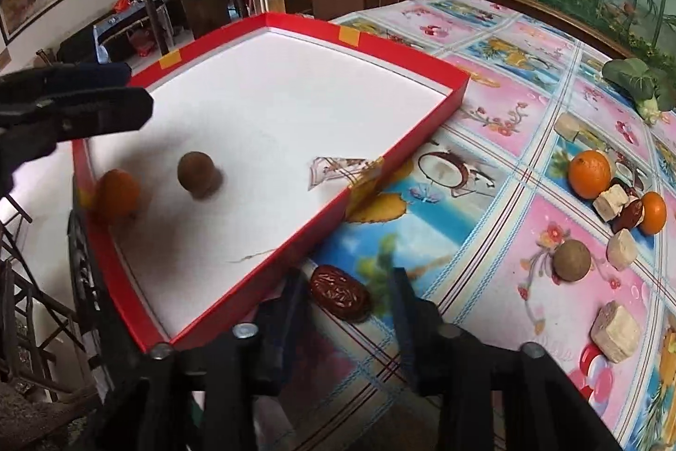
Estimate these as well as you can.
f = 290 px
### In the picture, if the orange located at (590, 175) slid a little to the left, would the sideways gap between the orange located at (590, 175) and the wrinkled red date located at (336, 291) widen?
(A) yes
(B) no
B

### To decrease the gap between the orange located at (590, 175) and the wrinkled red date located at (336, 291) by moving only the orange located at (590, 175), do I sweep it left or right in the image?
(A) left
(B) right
A

